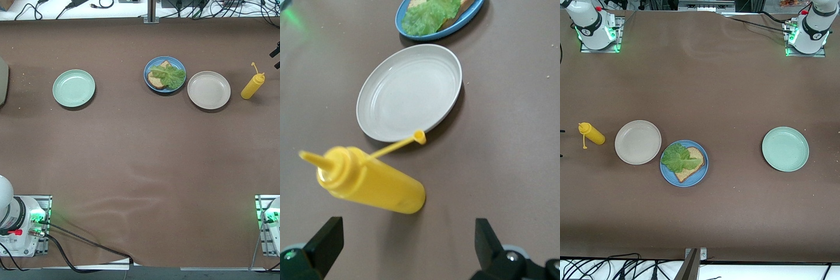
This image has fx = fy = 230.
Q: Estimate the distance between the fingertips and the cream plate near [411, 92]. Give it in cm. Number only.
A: 28.0
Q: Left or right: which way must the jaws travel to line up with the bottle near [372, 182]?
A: left
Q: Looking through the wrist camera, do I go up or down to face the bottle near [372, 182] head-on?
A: up
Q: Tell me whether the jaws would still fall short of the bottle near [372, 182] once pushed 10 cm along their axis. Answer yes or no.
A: no
